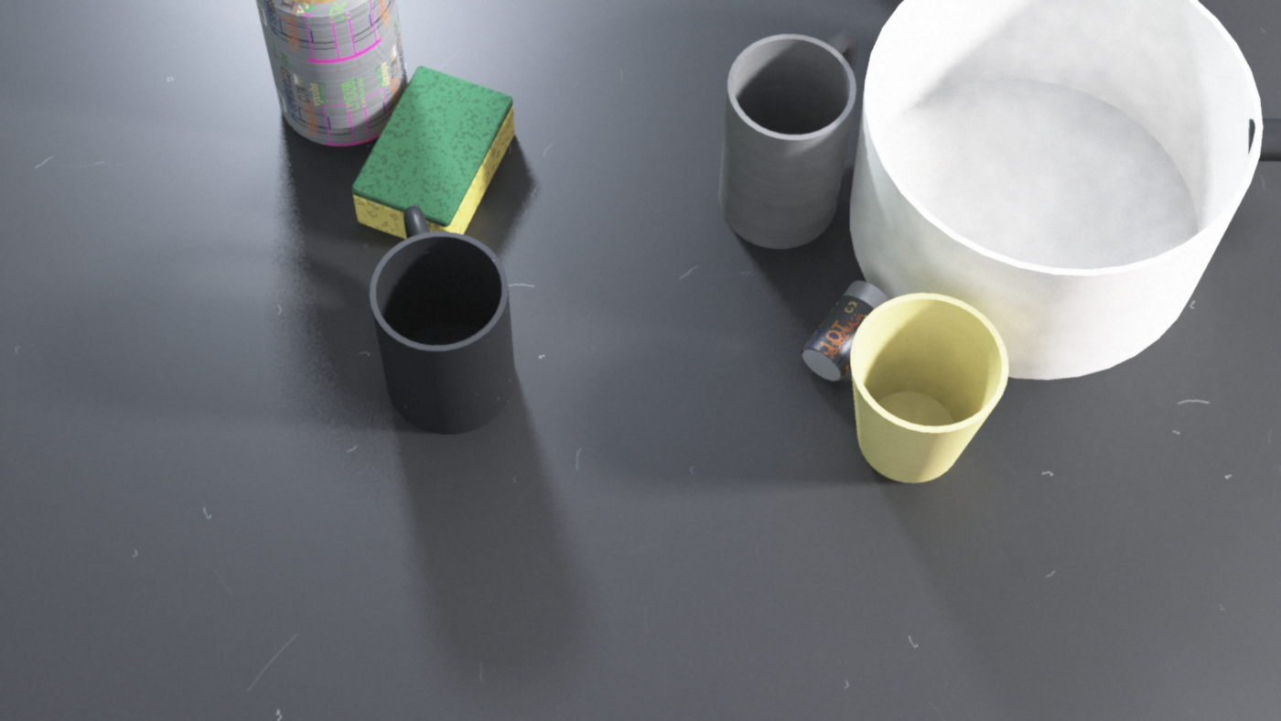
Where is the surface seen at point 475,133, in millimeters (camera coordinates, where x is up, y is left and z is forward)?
(123, 90, 1202)

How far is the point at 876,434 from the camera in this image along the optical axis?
1101 millimetres

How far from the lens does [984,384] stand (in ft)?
3.65

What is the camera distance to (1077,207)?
4.006ft

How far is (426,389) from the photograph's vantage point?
111.1 centimetres

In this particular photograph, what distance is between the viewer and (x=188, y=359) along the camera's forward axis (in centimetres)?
117.4

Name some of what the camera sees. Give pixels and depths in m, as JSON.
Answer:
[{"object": "cup", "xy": [923, 383], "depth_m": 1.158}, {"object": "mug", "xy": [780, 168], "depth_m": 1.141}]

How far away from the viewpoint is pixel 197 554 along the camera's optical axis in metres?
1.12

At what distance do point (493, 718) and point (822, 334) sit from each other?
26.3 cm

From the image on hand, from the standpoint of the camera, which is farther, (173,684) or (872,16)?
(872,16)

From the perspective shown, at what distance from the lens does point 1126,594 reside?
1.12 metres

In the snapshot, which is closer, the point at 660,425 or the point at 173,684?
the point at 173,684

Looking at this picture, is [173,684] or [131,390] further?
[131,390]

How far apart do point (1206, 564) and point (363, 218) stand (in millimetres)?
481

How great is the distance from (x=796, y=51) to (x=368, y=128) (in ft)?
0.80

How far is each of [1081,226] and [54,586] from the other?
57.7cm

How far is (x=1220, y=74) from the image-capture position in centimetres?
115.7

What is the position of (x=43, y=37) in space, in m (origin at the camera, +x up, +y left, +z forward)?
(0.186, 0.342, 1.271)
